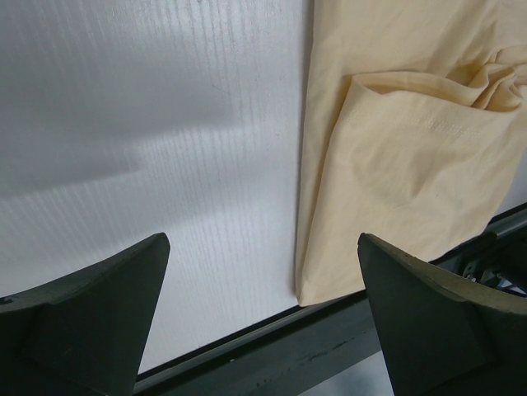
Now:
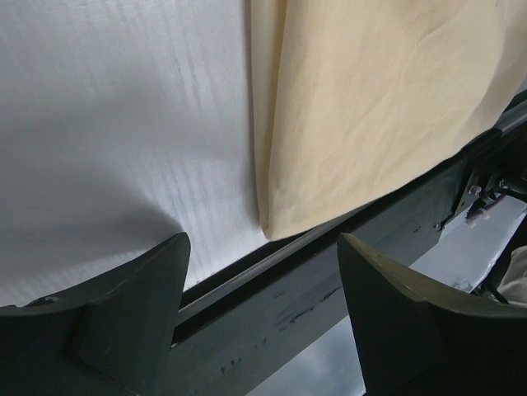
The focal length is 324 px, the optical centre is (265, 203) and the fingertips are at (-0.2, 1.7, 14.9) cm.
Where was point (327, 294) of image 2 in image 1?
[338, 344]
